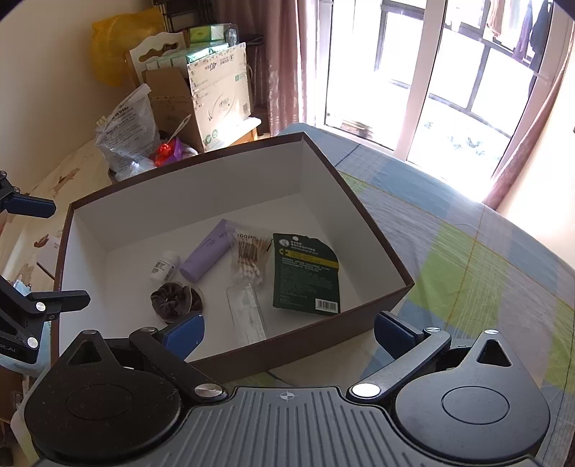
Does the purple tube near (216, 244) surpass 2 inches in width?
(A) Yes (B) No
Answer:
(B) No
Quick one: depth of the dark green packet near (306, 284)?
(A) 1 inch (B) 3 inches (C) 12 inches (D) 6 inches
Answer:
(C) 12 inches
Can you estimate how far the dark green packet near (306, 284) is from the purple tube near (216, 244)?
(A) 2 inches (B) 5 inches
Answer:
(B) 5 inches
